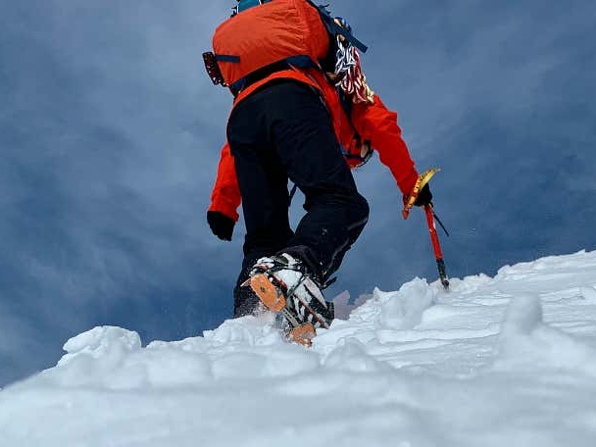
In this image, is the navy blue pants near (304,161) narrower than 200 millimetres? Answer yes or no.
no
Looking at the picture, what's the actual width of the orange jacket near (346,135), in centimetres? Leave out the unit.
63.5
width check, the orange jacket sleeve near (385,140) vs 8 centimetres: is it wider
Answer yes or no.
yes
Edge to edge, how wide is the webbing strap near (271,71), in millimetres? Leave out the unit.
35
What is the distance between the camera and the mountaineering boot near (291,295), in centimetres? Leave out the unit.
277.0
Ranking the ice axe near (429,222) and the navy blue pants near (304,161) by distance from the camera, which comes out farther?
ice axe
